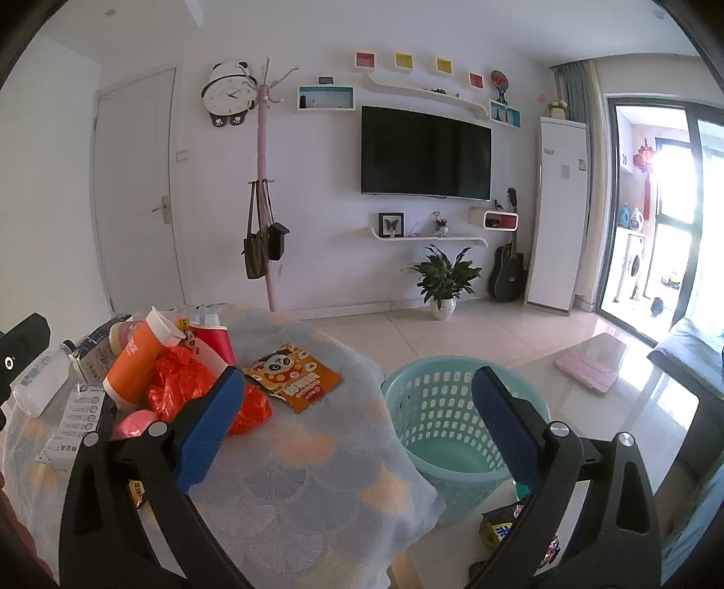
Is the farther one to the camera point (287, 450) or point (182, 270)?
point (182, 270)

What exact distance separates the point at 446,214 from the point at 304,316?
134.2cm

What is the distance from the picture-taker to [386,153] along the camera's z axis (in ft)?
5.63

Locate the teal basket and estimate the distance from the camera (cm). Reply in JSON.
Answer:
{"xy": [435, 408], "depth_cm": 49.9}

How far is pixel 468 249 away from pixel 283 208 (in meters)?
1.46

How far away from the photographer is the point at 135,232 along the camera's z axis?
1.52m

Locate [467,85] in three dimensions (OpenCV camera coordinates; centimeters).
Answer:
(83.7, -166.7, 163.7)

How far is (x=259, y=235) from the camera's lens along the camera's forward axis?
1.50 metres

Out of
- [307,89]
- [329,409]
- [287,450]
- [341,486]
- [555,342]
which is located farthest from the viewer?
[555,342]

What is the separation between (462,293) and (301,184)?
1577 mm

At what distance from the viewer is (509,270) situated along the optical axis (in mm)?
2261

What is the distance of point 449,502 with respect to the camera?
0.958 feet

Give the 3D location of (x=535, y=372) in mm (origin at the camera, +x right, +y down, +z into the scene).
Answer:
(600, 268, 803)

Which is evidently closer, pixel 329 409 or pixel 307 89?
pixel 329 409

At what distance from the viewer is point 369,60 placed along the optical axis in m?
1.44

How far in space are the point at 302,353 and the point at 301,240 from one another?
159.6 cm

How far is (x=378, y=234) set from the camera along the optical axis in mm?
1965

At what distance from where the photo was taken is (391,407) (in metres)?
0.43
